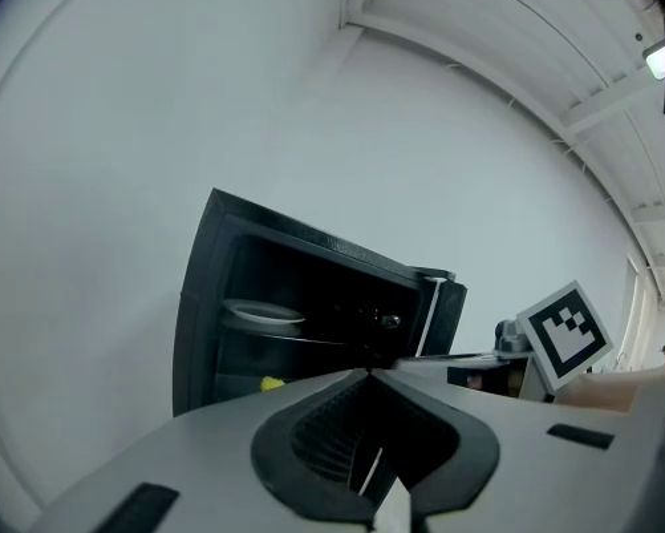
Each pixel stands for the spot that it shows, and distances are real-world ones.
As the crow flies, the spot at pixel <542, 158> to the spot at pixel <449, 350> is 1927 millimetres.
The spot at pixel <275, 400> appears at a camera distance of 72 millimetres.
Seen from the camera, the spot at pixel <542, 158> lies at a depth of 981 millimetres.
Judging by eye, the spot at pixel <495, 99> is 985 millimetres from the camera.
